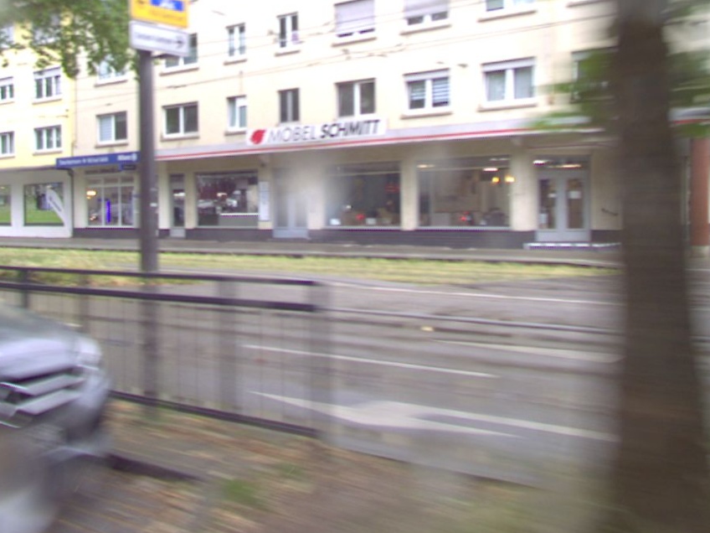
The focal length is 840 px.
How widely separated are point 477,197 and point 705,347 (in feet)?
75.8

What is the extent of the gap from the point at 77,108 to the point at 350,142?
53.6ft

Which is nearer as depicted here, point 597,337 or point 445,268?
point 597,337

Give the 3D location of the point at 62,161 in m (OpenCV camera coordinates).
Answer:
(-14.04, -4.89, 38.53)

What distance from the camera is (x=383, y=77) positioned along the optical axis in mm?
28403

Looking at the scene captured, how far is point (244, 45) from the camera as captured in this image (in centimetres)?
3195

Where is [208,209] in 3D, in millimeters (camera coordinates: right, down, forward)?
(-6560, -2460, 36801)

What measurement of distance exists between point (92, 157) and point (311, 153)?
44.1ft

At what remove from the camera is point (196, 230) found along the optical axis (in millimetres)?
33925

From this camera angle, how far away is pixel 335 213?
31200 millimetres

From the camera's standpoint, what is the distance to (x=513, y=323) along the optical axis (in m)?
11.1

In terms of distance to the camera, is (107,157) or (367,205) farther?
(107,157)

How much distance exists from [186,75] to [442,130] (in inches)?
496

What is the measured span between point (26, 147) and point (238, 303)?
3096 centimetres

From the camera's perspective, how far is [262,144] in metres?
30.2

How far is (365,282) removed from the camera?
18.0 meters

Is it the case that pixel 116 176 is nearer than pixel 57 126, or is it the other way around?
pixel 116 176

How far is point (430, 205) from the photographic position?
33859mm

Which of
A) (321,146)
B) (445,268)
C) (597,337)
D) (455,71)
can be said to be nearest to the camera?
(597,337)

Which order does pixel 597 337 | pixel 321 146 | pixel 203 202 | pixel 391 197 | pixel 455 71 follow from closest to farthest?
pixel 597 337 → pixel 455 71 → pixel 321 146 → pixel 391 197 → pixel 203 202

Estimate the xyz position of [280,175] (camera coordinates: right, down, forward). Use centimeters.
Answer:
(-296, -345, 3231)

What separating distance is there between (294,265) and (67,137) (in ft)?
63.6

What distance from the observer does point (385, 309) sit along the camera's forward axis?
41.3 ft
